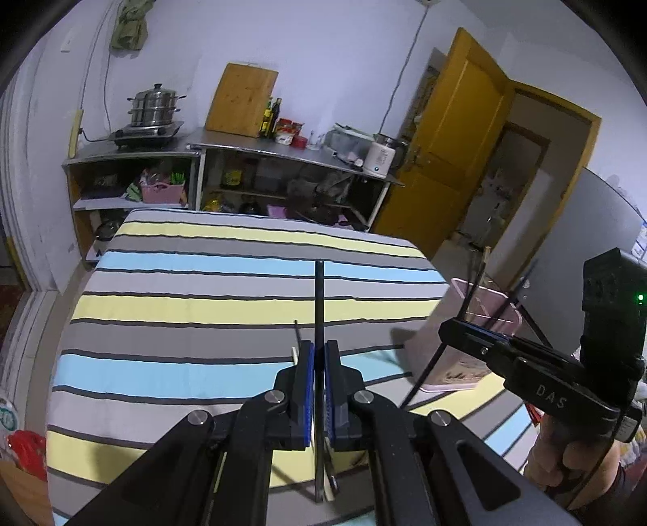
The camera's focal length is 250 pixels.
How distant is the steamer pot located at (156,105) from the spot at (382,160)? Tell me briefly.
Around 1.198 meters, point to point.

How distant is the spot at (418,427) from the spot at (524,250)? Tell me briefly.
Around 3.104 meters, point to point.

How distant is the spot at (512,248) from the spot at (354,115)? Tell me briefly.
Around 2.333 meters, point to point.

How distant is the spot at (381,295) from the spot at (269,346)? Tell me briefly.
Around 0.247 meters, point to point.

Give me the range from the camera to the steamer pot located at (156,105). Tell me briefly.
Close to 0.735 meters.

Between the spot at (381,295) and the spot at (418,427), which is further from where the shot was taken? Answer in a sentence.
I'd go with the spot at (381,295).

